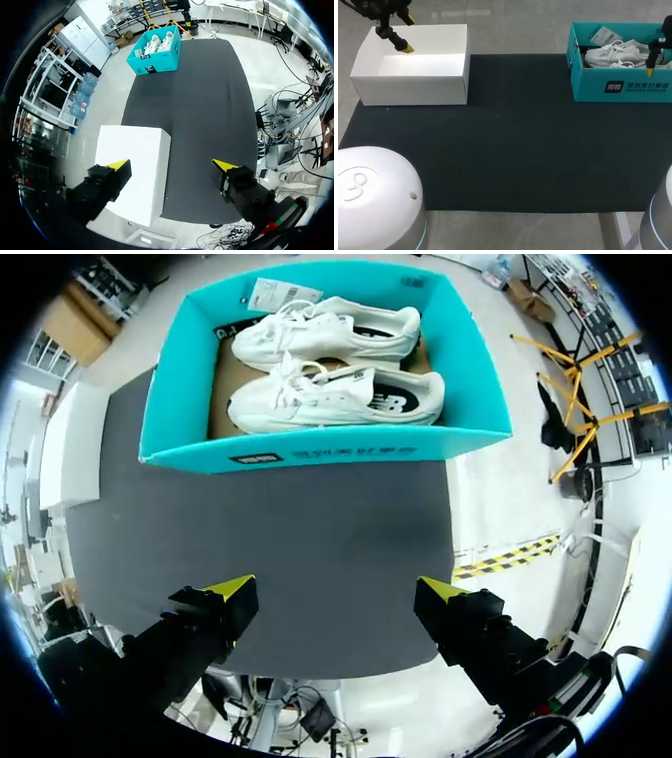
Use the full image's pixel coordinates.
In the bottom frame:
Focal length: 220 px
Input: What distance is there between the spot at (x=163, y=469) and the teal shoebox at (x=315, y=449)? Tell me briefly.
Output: The distance is about 0.323 m.
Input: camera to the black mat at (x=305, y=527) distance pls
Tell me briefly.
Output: Approximately 0.326 m.
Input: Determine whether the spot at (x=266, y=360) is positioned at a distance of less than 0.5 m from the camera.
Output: yep
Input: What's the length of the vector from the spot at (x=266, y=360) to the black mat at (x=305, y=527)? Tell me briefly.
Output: It's about 0.267 m.
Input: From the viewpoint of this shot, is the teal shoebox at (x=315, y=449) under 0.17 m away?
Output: nope
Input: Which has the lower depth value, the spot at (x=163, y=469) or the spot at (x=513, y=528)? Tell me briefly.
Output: The spot at (x=163, y=469) is in front.
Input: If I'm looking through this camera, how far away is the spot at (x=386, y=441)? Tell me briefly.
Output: I'd say 0.207 m.
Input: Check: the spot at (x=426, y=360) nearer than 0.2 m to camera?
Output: nope
